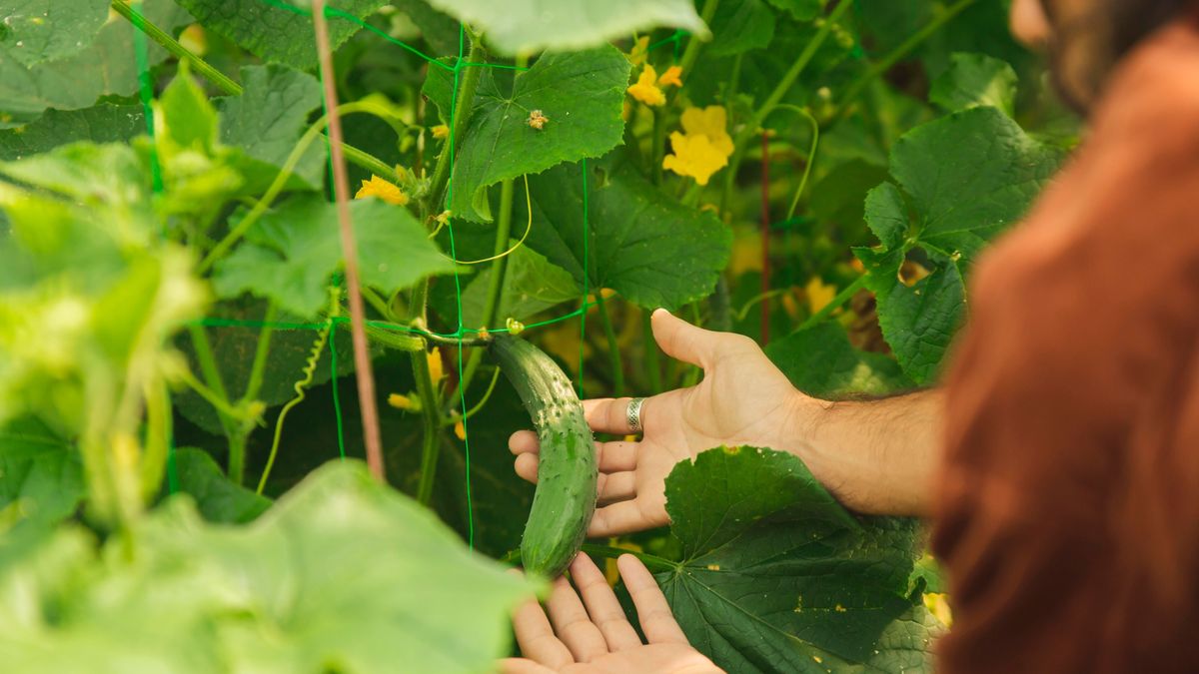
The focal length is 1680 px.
What gripper opening do I need for the cucumber seen at (x=557, y=458)? Report lengths in inches. Digits only. Answer: 1.5
Please, the length of the large green leaf seen at (x=786, y=570)? Report lengths in inches. Digits only. Answer: 8.0
Distance of the large green leaf seen at (x=786, y=570) from the lens? Report lengths in inches. Digits only. Answer: 43.8
How far is the large green leaf seen at (x=786, y=570) located from the cucumber seen at (x=557, y=458)? Report lengths in inches. Digits only. Answer: 6.7
Where along the depth axis is the cucumber seen at (x=557, y=458), counting from the camera? Report lengths in inches. Digits only. Answer: 44.2
